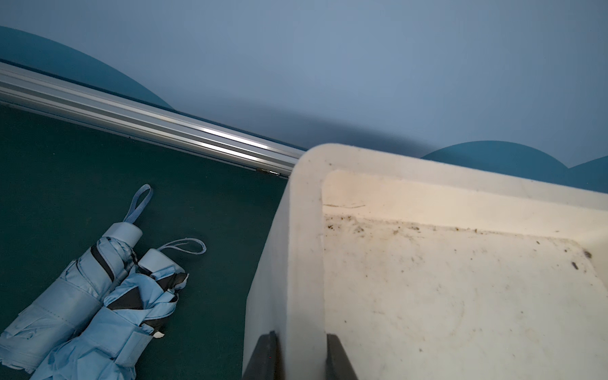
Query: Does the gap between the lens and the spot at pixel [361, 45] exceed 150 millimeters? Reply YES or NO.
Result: YES
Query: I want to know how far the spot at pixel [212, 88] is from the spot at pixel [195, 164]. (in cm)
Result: The distance is about 12.1 centimeters.
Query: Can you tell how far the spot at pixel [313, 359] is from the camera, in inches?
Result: Close to 2.9 inches.
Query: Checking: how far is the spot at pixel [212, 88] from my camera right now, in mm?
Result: It's roughly 343 millimeters from the lens.
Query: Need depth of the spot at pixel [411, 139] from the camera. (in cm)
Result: Somewhere near 37.7 centimeters.
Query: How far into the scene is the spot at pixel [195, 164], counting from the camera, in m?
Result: That's 0.394 meters.
